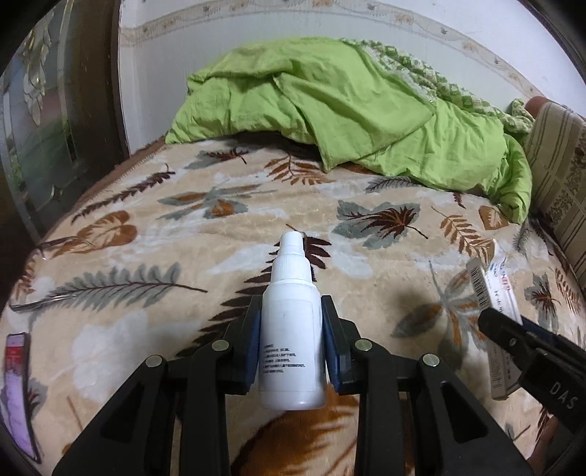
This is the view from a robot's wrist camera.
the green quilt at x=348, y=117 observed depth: 0.389 meters.
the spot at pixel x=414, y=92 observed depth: 0.393 meters.
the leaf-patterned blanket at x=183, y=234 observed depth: 0.254 meters.
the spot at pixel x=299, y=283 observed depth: 0.105 meters.
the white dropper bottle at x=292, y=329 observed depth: 0.089 meters.
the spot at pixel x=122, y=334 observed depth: 0.147 meters.
